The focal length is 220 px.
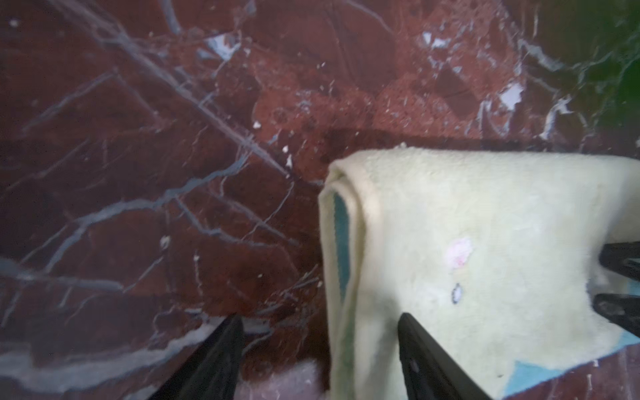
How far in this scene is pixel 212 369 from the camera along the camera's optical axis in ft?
0.222

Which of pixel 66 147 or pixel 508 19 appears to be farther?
pixel 508 19

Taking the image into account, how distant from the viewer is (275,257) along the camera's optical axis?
10.3cm

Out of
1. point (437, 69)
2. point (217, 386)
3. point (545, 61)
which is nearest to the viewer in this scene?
point (217, 386)

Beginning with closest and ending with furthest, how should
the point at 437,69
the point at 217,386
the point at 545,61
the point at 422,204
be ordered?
the point at 217,386 < the point at 422,204 < the point at 437,69 < the point at 545,61

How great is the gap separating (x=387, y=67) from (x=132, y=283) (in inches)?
5.83

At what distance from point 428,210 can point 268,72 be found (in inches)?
3.59

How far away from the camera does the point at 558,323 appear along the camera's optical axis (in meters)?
0.134

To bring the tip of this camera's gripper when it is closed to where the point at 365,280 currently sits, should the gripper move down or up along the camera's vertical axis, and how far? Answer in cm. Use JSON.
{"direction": "up", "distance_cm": 2.3}

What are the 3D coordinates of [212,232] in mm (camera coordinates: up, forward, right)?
(-13, 95, -45)

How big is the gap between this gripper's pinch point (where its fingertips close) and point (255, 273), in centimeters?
3.4

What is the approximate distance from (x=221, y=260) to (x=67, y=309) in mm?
53

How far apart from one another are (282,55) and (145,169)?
0.073 metres

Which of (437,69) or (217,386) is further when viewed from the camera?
(437,69)

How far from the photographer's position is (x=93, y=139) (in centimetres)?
8.3

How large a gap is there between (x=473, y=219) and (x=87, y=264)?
164 mm

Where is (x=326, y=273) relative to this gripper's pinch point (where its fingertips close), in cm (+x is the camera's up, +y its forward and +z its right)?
(1.9, 1.0, 0.4)

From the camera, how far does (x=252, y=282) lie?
0.328 feet

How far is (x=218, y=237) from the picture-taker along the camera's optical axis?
96 mm

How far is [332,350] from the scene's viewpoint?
10.4 cm

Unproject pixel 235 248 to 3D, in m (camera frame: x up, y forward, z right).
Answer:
(-0.020, 0.098, -0.036)

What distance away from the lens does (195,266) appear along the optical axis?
0.306 ft

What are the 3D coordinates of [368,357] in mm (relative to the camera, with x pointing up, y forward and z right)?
(-56, 85, 19)

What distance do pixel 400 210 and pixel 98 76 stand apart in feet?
0.404

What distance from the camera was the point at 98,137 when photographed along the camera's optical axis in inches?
3.28

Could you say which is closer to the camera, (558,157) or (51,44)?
(51,44)

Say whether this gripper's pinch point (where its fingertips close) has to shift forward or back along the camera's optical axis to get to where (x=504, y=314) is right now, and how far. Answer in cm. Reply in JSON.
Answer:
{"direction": "forward", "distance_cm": 2.8}
